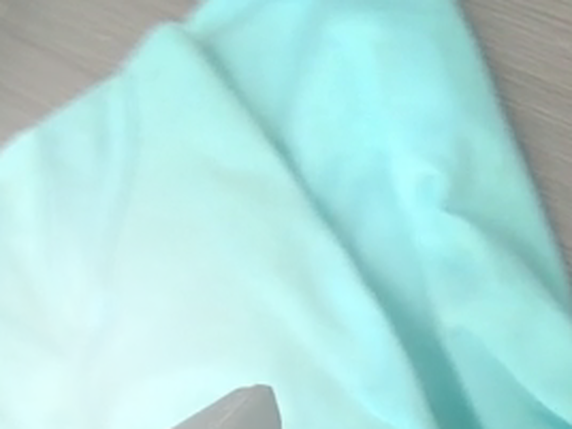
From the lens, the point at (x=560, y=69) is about 13.1in away.
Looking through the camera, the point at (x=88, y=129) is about 16.3in away.
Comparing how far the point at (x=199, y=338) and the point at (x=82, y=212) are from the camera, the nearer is the point at (x=199, y=338).
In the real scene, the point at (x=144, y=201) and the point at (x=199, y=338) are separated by 2.5in, point to point.
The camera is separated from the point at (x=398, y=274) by 13.5in.
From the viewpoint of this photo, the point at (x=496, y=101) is 13.1in away.
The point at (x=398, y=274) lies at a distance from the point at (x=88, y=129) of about 5.9in.
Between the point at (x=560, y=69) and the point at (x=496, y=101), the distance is 1.1in.
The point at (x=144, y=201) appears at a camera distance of 14.9in.
